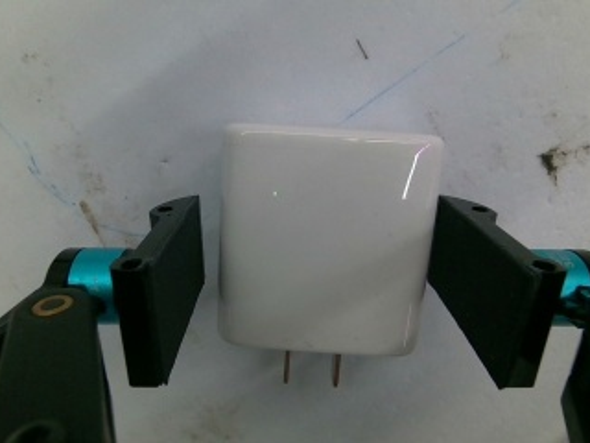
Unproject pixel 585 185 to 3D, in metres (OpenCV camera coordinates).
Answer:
(0.077, -0.010, 0.108)

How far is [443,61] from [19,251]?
0.127 metres

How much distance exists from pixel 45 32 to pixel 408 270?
10.7cm

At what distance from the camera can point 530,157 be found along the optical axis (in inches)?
4.21

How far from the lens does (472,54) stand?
0.102 meters

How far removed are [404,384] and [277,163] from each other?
8.1 centimetres

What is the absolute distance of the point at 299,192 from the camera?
8.2cm

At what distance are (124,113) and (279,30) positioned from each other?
46mm

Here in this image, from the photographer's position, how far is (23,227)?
0.110 metres

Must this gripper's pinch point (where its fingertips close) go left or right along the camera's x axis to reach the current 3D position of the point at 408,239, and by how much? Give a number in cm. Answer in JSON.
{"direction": "right", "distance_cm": 1.7}

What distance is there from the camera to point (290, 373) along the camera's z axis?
0.392 feet

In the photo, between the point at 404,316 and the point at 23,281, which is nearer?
the point at 404,316

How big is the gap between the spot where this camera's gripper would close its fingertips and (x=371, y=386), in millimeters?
51

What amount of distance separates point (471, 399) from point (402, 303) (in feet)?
0.192

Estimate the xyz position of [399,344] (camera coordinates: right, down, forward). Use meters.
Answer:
(0.023, 0.027, 0.088)

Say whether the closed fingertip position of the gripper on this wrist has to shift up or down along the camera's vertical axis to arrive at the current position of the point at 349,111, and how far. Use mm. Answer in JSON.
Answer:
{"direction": "up", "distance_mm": 30}

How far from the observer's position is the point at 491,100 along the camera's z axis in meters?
0.104

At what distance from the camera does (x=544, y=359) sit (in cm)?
11.5

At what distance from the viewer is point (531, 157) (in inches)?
4.21

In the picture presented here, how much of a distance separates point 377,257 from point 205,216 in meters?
0.050

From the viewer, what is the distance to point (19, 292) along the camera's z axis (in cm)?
11.4

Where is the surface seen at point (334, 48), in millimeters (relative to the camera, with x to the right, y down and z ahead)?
(10, -44, 101)

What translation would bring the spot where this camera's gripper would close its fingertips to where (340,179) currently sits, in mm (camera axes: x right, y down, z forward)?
(3, -10, -30)

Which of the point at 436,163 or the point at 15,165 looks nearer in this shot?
the point at 436,163

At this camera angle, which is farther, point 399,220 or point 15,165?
point 15,165
